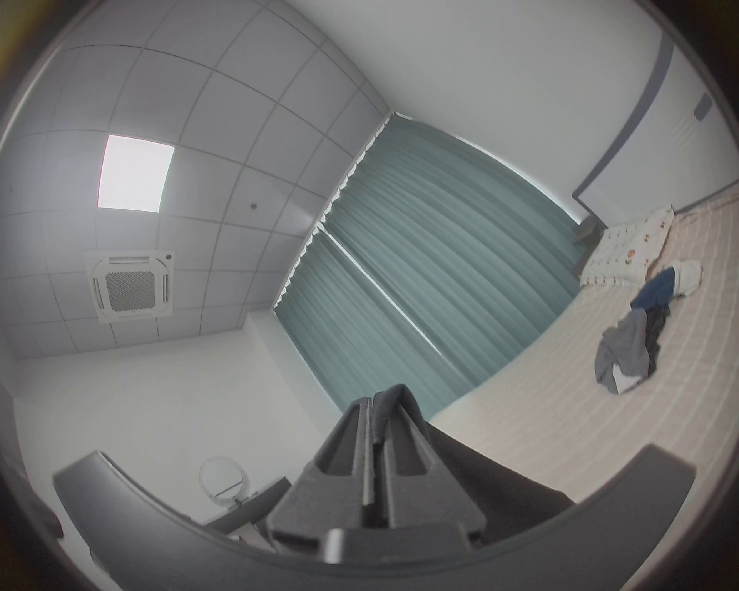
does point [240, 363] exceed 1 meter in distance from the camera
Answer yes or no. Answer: Yes.
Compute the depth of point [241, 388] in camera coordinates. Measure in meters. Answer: 2.24 meters.
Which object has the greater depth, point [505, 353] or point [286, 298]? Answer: Point [286, 298].
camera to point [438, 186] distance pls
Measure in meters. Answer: 1.71 meters.
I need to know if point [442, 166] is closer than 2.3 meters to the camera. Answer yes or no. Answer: Yes.
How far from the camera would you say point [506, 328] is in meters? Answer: 1.49 meters.
